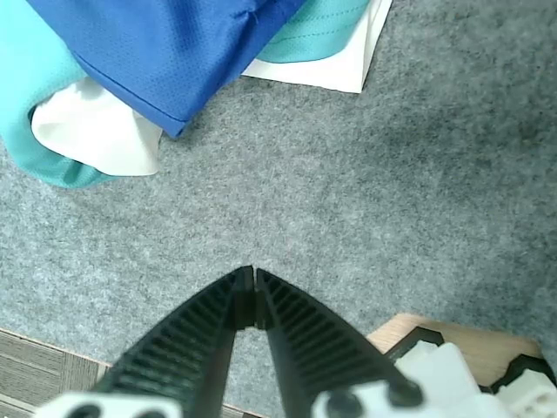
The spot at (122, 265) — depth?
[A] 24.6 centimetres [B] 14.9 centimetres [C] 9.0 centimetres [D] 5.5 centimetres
A
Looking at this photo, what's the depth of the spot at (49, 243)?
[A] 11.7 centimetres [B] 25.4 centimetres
B
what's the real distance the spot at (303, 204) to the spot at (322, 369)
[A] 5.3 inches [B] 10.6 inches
A
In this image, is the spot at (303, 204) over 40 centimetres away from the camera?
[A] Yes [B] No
B
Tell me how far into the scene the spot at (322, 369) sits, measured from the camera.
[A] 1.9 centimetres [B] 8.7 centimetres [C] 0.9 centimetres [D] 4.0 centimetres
B
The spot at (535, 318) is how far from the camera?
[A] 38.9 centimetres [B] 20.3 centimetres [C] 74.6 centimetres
B
